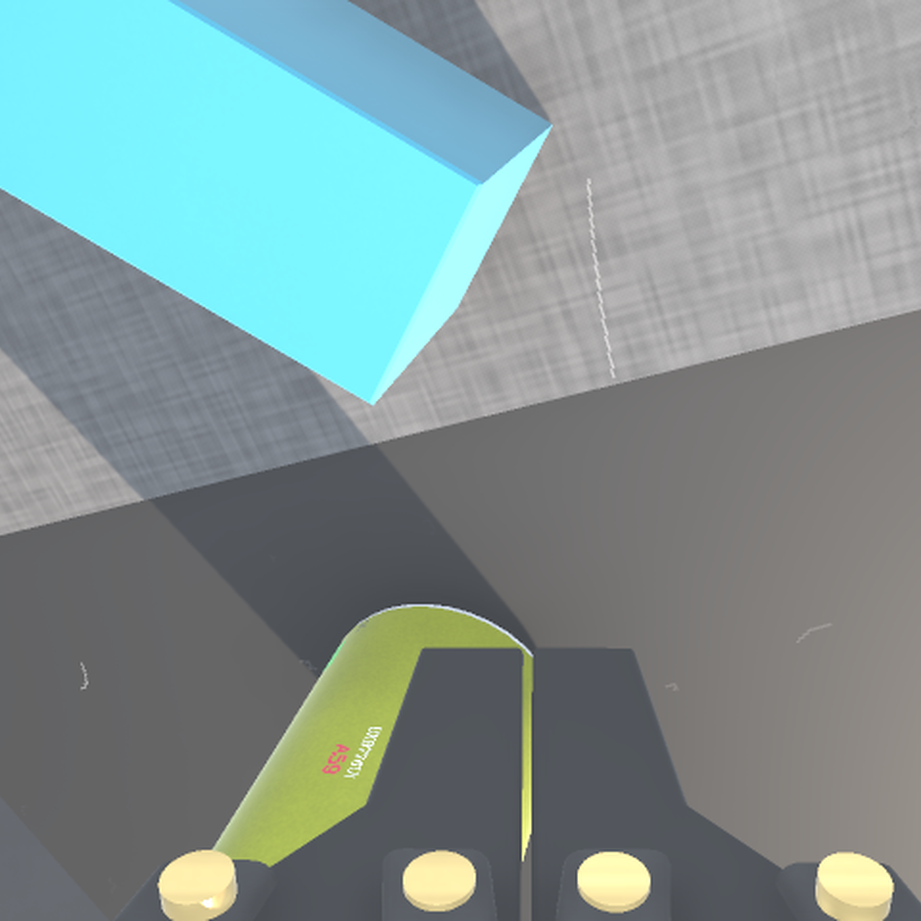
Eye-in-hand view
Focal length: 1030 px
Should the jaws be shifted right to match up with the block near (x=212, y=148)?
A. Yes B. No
B
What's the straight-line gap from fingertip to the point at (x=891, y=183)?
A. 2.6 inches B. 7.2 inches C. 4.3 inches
C
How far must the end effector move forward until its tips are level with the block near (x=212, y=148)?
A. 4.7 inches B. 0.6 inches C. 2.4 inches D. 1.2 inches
C
